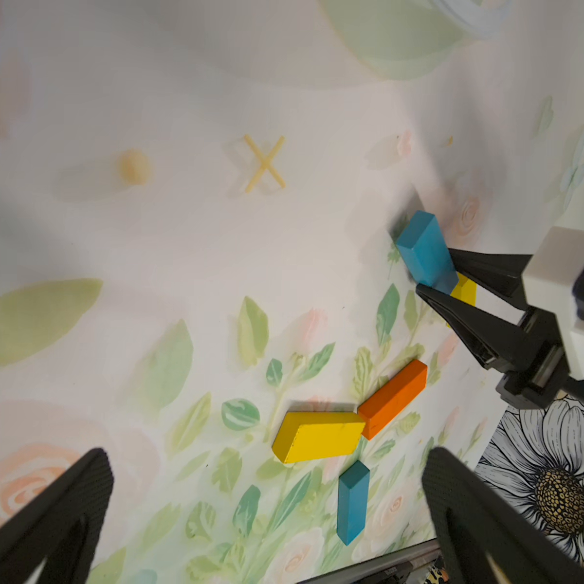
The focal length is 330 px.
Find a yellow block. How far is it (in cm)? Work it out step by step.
Pixel: (316, 434)
Opposite edges: (318, 412), (318, 458)
Size in pixels = 458 - 412 = 46 px
True size ≈ 3.5 cm
Distance from the camera = focal length · true size / size in pixels = 330 · 3.5 / 46 = 25.1 cm
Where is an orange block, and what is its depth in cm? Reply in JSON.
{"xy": [387, 402], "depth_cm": 28.9}
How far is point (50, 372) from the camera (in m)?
0.13
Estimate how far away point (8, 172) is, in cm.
10.4
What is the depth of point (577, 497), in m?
0.62
